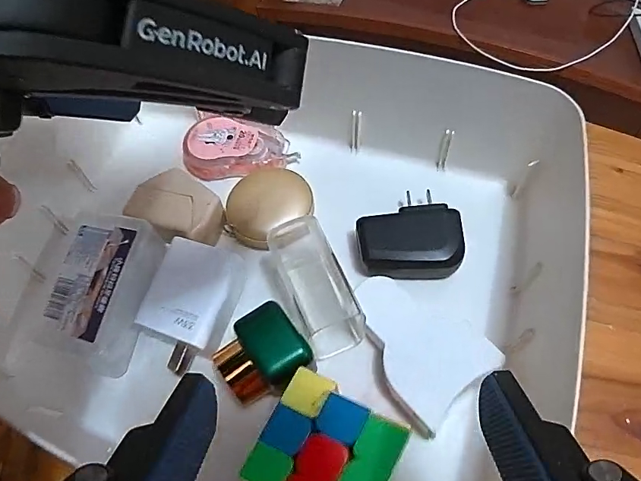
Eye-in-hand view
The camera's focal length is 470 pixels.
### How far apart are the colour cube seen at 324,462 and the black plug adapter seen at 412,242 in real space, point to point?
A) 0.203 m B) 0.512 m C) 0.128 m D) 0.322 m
C

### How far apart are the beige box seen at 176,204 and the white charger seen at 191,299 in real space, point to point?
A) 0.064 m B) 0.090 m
A

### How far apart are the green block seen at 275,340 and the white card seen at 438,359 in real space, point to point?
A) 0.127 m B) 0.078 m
B

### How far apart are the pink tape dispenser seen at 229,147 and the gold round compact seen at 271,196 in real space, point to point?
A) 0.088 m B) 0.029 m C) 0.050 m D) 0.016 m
C

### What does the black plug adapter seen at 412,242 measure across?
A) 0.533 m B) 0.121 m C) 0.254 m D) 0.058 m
D

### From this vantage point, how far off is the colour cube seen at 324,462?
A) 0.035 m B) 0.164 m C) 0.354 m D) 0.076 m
B

